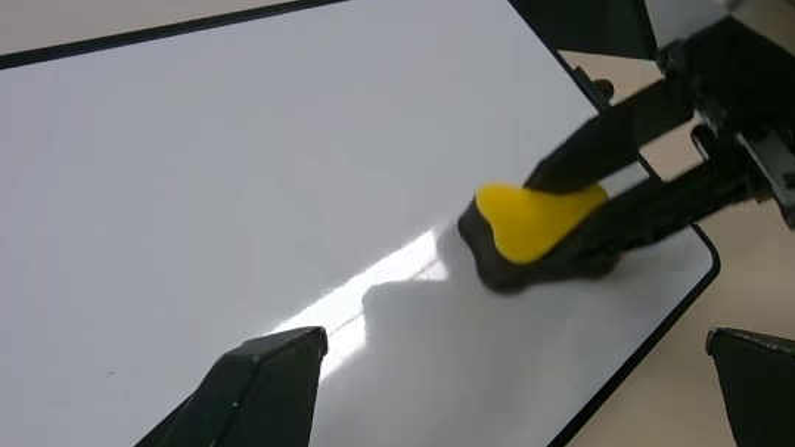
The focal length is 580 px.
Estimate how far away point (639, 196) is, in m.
0.20
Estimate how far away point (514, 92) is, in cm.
26.8
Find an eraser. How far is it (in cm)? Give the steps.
Position in the image: (524, 222)
Edge pixels: (527, 189), (544, 280)
Size in the image = sqrt((544 - 527)^2 + (280 - 189)^2) = 93 px
Actual size ≈ 3.6 cm
Distance = focal length * actual size / size in the image = 580 * 3.6 / 93 = 22.5 cm
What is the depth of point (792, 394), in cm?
7.9
